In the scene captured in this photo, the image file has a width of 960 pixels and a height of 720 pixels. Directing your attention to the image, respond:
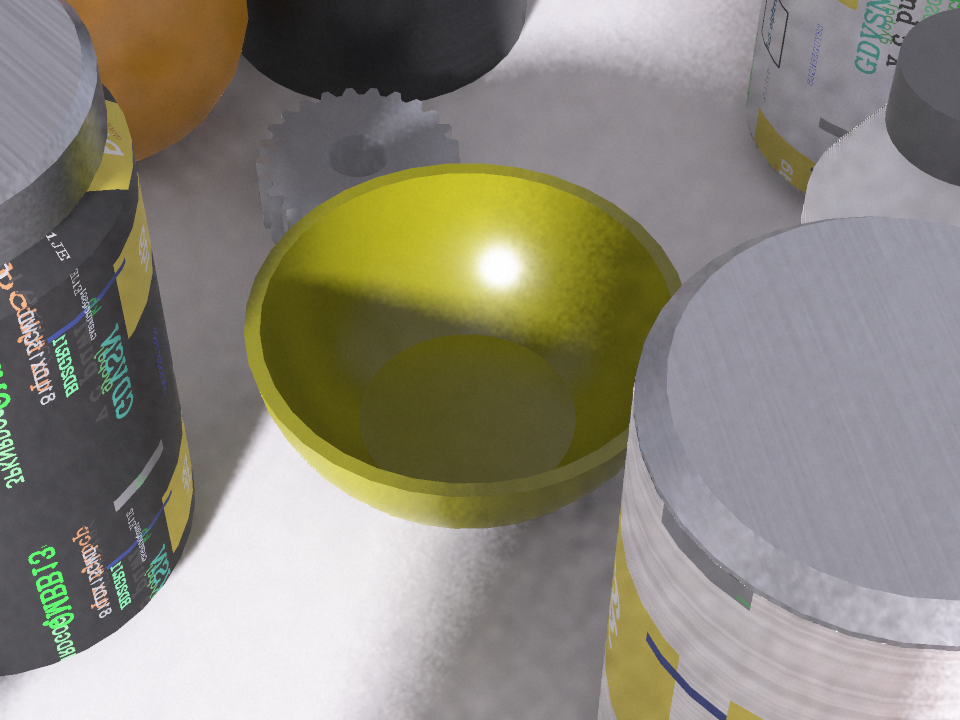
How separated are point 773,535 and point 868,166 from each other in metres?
0.098

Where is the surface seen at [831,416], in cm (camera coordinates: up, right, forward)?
(-0.7, 4.6, 24.4)

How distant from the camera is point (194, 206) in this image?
425mm

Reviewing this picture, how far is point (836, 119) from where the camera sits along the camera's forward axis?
40.1 cm

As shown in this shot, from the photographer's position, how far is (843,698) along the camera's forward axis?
239 millimetres

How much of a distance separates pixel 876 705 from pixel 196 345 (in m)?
0.200

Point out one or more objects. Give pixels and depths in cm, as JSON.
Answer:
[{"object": "bowl", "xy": [458, 341], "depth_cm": 39.3}]

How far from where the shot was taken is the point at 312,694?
1.122 ft

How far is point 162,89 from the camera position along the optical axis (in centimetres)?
39.7

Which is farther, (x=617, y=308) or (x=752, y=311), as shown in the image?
(x=617, y=308)

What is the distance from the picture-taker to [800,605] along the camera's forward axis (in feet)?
0.752

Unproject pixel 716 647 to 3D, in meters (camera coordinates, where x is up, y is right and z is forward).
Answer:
(-0.038, 0.032, 0.247)

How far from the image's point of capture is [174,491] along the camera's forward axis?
13.50 inches

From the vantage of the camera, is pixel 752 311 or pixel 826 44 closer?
pixel 752 311

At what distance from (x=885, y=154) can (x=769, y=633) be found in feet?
0.335

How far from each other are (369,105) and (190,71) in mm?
45

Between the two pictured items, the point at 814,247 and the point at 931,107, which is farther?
the point at 931,107

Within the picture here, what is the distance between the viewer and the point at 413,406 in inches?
15.02
